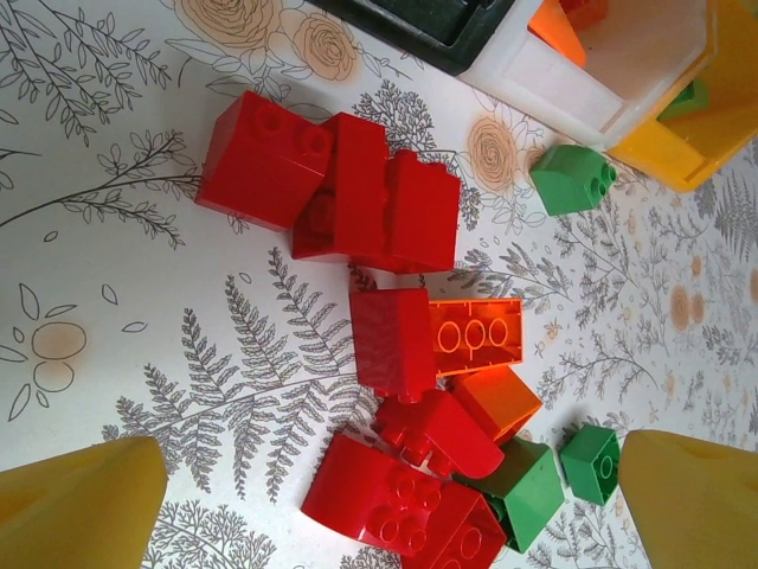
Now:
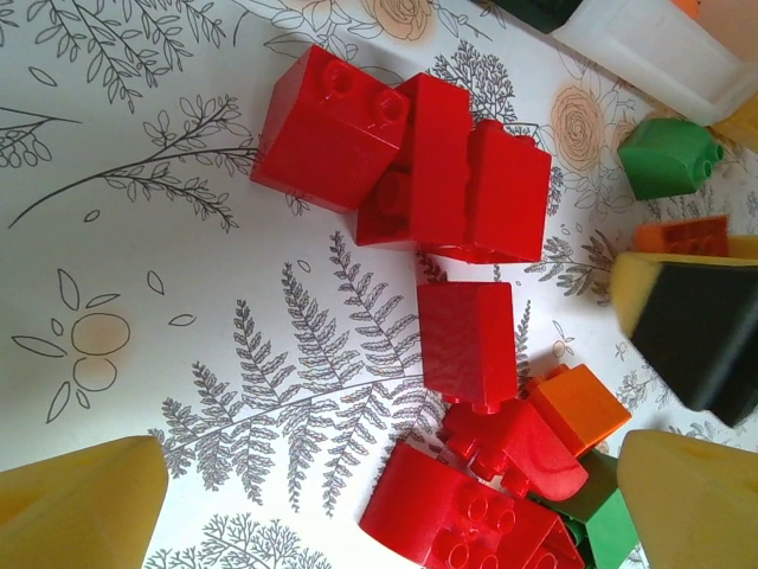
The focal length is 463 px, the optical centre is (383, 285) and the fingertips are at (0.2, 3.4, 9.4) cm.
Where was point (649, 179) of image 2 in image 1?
[557, 197]
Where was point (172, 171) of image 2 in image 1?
[124, 196]
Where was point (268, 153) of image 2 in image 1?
[210, 180]
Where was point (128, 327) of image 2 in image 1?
[84, 334]
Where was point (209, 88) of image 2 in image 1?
[156, 124]
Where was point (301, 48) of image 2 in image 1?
[239, 89]
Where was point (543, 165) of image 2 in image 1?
[453, 188]
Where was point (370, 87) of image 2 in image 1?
[296, 125]
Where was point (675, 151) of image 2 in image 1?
[576, 173]
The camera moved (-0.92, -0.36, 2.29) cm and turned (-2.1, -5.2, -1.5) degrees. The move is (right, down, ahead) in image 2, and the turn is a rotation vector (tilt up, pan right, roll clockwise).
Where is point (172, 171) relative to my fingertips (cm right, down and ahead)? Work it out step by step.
In image 1: (124, 196)
Lens distortion: small
Without the rotation = (124, 196) rotated by (2.1, 5.2, 1.5) degrees = (177, 177)
Parallax in y = 177 − 171 = 6 px, too small to triangulate
Depth by eye ≈ 12.5 cm
Right of the camera = (x − centre x) × depth ÷ focal length = (172 − 383) × 12.5 ÷ 463 = -5.7 cm
Down from the camera = (y − centre y) × depth ÷ focal length = (171 − 285) × 12.5 ÷ 463 = -3.1 cm
From the fingertips = (right, down, depth) − fingertips = (-5.7, -3.1, 12.5) − (0.2, 3.4, 9.4) = (-5.9, -6.5, 3.1) cm
If I closed now, would that point be between the fingertips? no
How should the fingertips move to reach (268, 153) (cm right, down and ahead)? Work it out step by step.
In image 1: (210, 180)
Lens distortion: small, but the shift is too small to rely on once the turn is undone
Depth by eye ≈ 12.4 cm
Right of the camera = (x − centre x) × depth ÷ focal length = (268 − 383) × 12.4 ÷ 463 = -3.1 cm
Down from the camera = (y − centre y) × depth ÷ focal length = (153 − 285) × 12.4 ÷ 463 = -3.5 cm
From the fingertips = (right, down, depth) − fingertips = (-3.1, -3.5, 12.4) − (0.2, 3.4, 9.4) = (-3.3, -6.9, 3.0) cm
If I closed now, would that point be between the fingertips? no
